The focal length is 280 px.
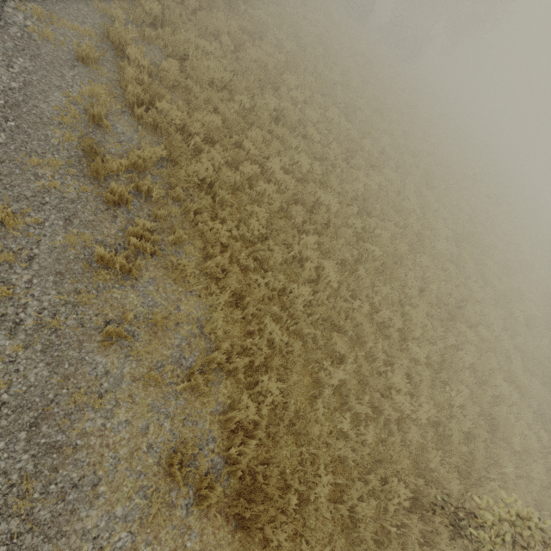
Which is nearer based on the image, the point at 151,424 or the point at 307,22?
the point at 151,424

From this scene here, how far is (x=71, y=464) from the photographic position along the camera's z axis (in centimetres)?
321

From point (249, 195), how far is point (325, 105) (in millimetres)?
8485

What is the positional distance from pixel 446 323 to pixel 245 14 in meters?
16.1

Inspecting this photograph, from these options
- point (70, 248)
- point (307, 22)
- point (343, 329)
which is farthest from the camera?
point (307, 22)

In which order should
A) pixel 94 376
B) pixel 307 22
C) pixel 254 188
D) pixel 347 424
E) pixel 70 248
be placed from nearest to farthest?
1. pixel 94 376
2. pixel 70 248
3. pixel 347 424
4. pixel 254 188
5. pixel 307 22

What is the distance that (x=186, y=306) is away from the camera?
487 cm

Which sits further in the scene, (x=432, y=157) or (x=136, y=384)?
(x=432, y=157)

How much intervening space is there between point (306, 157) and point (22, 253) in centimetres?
729

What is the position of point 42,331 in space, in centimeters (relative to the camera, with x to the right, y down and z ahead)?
(-308, 75, 365)

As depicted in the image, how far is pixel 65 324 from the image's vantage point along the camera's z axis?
3.82m

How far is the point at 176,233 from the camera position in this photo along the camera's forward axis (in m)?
5.12

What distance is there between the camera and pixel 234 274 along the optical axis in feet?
18.2

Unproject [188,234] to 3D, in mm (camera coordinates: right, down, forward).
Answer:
(-1711, -809, 5449)

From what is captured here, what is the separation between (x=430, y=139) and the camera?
1944 cm

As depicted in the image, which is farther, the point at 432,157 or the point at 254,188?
the point at 432,157

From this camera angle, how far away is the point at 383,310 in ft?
25.1

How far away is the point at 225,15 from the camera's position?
38.6 ft

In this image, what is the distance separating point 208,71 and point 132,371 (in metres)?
9.29

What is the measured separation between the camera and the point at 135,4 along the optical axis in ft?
28.3

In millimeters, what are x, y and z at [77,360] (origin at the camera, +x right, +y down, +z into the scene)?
(-2660, 1137, 3693)

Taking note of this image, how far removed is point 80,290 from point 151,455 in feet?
8.31

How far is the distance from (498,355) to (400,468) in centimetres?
687
